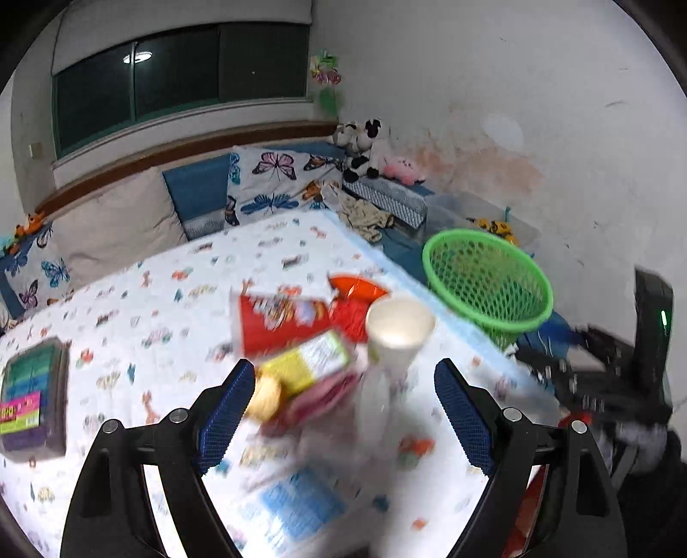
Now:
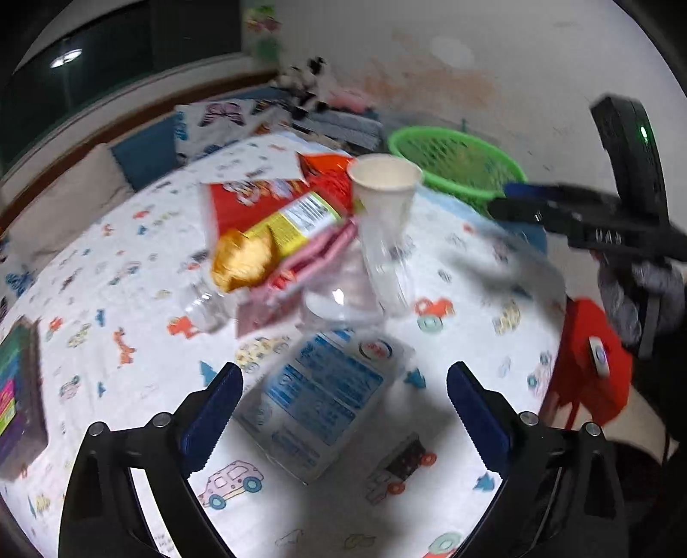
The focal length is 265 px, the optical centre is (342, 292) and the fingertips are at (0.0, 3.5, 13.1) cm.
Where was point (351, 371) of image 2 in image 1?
[323, 501]
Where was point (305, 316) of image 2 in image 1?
[302, 446]
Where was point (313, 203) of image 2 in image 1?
[328, 343]
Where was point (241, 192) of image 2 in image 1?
[269, 314]
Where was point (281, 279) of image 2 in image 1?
[286, 419]
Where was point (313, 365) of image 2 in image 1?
[297, 489]
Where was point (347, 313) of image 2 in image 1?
[334, 454]
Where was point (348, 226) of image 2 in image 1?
[352, 377]
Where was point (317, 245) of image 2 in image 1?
[322, 391]
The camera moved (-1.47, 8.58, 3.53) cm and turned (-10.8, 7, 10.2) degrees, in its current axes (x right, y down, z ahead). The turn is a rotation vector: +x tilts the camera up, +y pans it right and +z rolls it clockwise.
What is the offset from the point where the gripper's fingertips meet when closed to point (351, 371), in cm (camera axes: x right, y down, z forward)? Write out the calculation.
Same point in image 1: (323, 501)
Lens distortion: too large to triangulate
Estimated depth ≈ 15.3 cm
Right of the camera = (x - centre x) × depth / focal length = (351 - 342) × 15.3 / 265 = 0.5 cm
Down from the camera = (y - centre y) × depth / focal length = (371 - 292) × 15.3 / 265 = 4.6 cm
Offset = (right, down, depth) - fingertips = (0.5, 4.6, 15.3) - (0.0, 3.5, 13.1) = (0.5, 1.1, 2.2) cm
Between the fingers? no
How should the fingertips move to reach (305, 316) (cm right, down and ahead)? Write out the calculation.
Same point in image 1: (302, 446)
Lens distortion: too large to triangulate
Estimated depth ≈ 17.7 cm
Right of the camera = (x - centre x) × depth / focal length = (305 - 342) × 17.7 / 265 = -2.5 cm
Down from the camera = (y - centre y) × depth / focal length = (316 - 292) × 17.7 / 265 = 1.6 cm
Offset = (right, down, depth) - fingertips = (-2.5, 1.6, 17.7) - (0.0, 3.5, 13.1) = (-2.5, -1.9, 4.6) cm
Between the fingers? no
